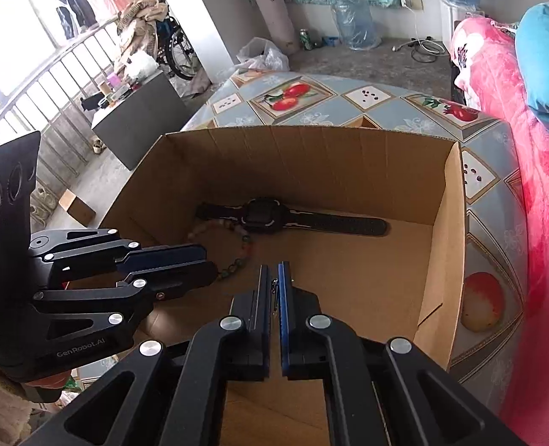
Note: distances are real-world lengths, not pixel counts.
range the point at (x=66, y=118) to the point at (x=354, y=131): 2.72 m.
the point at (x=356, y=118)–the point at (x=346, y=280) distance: 0.25 m.
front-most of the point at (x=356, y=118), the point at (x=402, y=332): The point at (x=402, y=332).
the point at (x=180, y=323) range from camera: 0.27 m.
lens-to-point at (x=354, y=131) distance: 0.18 m.
